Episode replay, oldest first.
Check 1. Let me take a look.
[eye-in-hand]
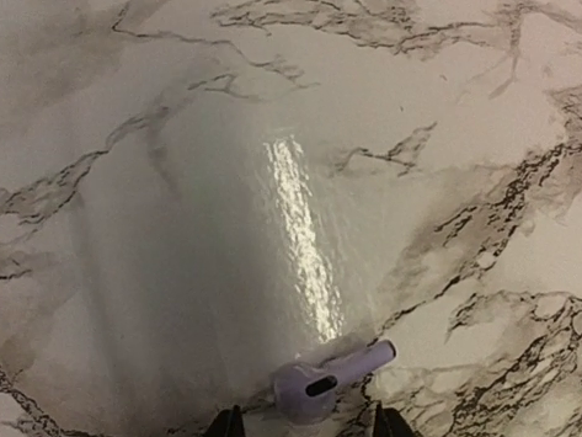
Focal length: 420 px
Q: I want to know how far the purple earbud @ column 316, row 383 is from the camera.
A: I'd estimate 94 mm.
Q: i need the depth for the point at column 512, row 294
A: Looks like 114 mm.
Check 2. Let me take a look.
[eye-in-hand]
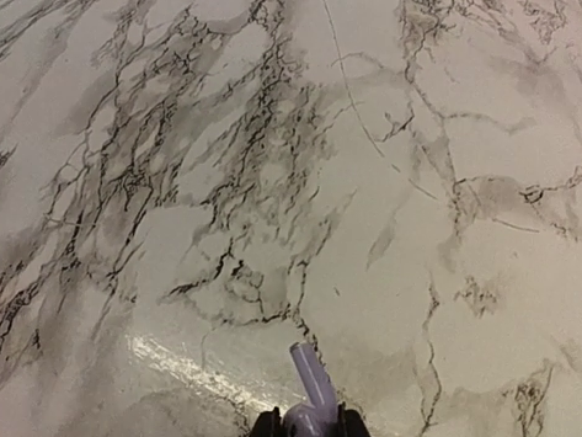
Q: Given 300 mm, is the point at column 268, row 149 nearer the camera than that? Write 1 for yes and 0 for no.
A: 1
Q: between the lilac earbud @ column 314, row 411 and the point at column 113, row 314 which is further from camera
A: The farther one is the point at column 113, row 314.
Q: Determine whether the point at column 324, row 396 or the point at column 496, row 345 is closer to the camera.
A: Going with the point at column 324, row 396.
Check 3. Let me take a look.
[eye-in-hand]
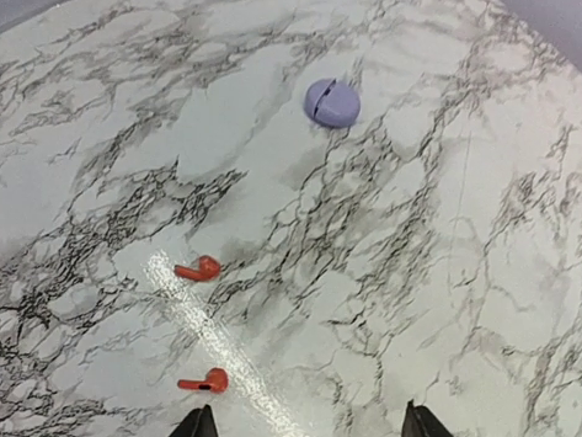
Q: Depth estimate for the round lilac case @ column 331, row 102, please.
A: Looks like 358 mm.
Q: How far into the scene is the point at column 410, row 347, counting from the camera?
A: I'd say 291 mm.
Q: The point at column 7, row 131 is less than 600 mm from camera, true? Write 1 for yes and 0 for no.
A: 1
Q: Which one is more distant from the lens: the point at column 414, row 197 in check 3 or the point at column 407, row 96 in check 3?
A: The point at column 407, row 96 in check 3.
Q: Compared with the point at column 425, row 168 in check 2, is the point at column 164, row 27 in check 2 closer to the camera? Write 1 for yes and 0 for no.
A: 0
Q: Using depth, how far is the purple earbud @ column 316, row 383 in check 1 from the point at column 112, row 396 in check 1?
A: My estimate is 58 mm.
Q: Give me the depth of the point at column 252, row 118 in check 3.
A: The point at column 252, row 118 in check 3 sits about 359 mm away.
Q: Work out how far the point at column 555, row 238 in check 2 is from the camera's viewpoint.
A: Close to 153 mm.
